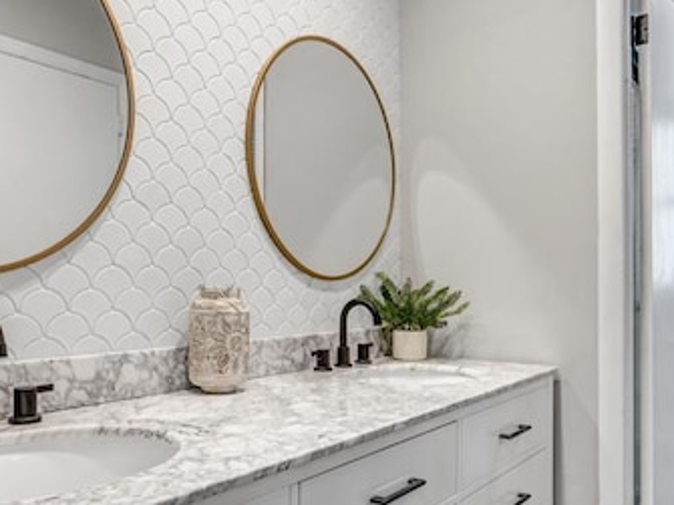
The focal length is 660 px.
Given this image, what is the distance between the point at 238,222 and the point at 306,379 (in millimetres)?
466

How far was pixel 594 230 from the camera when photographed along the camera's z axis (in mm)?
2025

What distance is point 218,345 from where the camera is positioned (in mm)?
1506

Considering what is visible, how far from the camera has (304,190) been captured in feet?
6.70

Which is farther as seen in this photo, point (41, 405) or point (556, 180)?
point (556, 180)

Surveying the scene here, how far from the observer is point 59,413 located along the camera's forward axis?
129 centimetres

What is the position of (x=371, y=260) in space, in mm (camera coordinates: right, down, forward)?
(118, 32, 2285)

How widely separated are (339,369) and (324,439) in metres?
0.92

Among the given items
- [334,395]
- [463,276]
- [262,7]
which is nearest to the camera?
[334,395]

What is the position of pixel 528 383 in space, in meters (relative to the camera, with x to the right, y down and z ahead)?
(0.54, 0.37, 1.85)

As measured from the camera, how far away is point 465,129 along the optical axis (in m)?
2.32

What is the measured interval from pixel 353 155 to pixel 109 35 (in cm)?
96

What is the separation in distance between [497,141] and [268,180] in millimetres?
821

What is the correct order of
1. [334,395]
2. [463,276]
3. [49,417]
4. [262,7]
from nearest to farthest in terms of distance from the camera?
1. [49,417]
2. [334,395]
3. [262,7]
4. [463,276]

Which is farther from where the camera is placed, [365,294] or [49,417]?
[365,294]

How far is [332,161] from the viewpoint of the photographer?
2.15m

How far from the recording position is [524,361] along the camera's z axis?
2.14 metres

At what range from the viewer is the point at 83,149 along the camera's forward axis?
141 cm

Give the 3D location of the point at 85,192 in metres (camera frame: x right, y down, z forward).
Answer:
(-0.53, -0.13, 1.40)

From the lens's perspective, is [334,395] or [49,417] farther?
[334,395]

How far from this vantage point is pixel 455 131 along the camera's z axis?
2344 mm

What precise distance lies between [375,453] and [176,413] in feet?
1.34

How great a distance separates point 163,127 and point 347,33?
900mm
